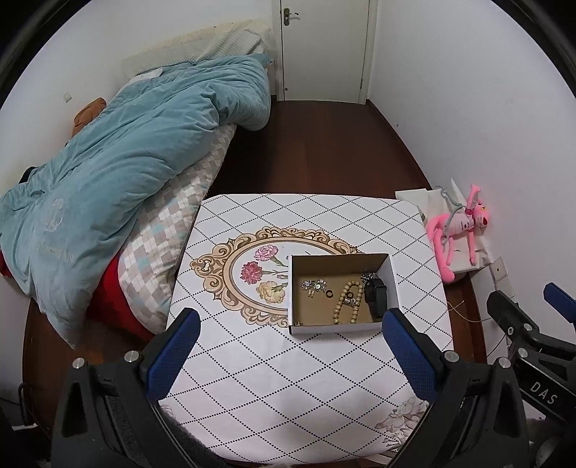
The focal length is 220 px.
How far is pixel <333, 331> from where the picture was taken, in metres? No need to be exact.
0.34 metres from the camera.
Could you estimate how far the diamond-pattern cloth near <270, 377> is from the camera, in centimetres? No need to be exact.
It's 31 centimetres away.
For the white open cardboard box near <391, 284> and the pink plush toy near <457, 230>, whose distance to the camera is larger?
It's the pink plush toy.
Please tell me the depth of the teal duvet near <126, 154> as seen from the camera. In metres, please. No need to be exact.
It's about 0.38 metres away.
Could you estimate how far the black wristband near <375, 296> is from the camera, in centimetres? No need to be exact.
I'd say 36 centimetres.
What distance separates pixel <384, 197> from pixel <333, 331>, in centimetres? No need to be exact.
approx 102 centimetres
